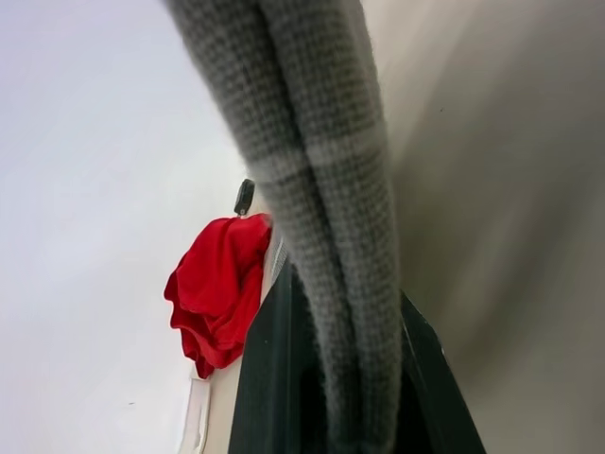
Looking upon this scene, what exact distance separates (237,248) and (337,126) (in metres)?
0.339

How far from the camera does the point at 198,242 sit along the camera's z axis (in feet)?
1.395

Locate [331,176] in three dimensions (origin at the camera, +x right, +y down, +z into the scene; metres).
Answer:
(0.004, -0.008, 0.055)

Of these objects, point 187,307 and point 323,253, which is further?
point 187,307

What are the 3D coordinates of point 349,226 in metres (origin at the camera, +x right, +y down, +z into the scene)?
(0.007, 0.000, 0.056)

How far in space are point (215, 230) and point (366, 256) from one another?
1.227 ft

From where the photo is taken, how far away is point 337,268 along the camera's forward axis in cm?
5.8

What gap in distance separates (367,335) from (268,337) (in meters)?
0.018

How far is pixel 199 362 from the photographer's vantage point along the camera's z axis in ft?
1.439

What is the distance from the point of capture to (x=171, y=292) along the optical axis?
44.2 centimetres

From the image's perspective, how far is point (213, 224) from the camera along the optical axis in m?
0.425

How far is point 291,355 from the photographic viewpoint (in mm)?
60

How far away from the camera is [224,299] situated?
37.3 cm

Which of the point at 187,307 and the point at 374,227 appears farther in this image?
the point at 187,307

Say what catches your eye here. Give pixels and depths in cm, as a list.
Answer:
- red cloth (216, 289): 38.5 cm

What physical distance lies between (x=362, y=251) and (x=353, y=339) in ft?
0.048

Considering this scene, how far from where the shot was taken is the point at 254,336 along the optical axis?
6.9 cm
